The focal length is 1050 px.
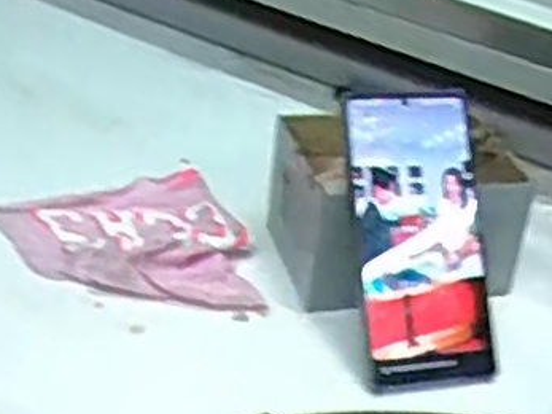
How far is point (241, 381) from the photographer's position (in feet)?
1.920

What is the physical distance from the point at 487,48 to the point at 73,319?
35.0 cm

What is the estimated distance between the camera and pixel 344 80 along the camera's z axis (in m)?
0.897

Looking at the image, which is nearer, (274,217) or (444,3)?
(274,217)

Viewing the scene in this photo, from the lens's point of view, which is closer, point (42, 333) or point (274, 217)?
point (42, 333)

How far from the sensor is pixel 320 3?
82.7cm

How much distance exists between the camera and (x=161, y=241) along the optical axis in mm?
646

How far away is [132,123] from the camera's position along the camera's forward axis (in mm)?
817

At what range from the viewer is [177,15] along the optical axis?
0.969 meters

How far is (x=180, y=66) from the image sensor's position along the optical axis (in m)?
0.889

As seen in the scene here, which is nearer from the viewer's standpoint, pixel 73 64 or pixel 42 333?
pixel 42 333

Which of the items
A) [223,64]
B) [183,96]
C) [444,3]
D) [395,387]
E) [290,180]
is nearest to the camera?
[395,387]

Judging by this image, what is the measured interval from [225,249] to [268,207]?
5.1cm

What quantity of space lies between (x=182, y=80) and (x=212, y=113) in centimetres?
6.2

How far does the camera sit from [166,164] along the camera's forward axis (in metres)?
0.770

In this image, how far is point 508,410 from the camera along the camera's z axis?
577 mm

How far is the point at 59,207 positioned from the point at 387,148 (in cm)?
22.9

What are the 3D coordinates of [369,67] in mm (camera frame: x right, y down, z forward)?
(77, -115, 861)

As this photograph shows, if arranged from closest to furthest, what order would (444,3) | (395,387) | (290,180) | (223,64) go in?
(395,387) < (290,180) < (444,3) < (223,64)

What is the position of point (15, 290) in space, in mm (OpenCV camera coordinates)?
(-149, 48, 616)

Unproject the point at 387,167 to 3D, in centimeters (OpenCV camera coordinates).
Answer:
(6.2, -2.2, 58.5)

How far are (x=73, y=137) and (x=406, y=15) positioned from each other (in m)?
0.266

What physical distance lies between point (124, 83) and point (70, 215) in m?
0.195
